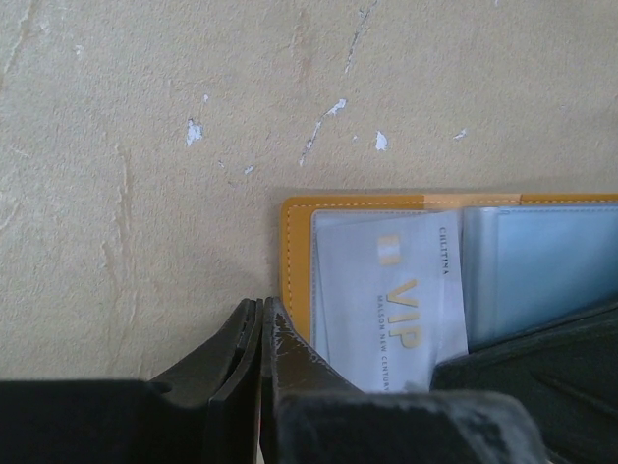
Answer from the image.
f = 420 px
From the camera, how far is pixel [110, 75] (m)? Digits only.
0.133

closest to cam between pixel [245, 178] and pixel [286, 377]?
pixel [286, 377]

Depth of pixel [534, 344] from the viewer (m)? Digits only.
0.147

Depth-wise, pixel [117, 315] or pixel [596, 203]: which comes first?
pixel [117, 315]

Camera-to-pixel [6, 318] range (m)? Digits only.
0.126

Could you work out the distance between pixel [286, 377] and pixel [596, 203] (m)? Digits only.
0.151

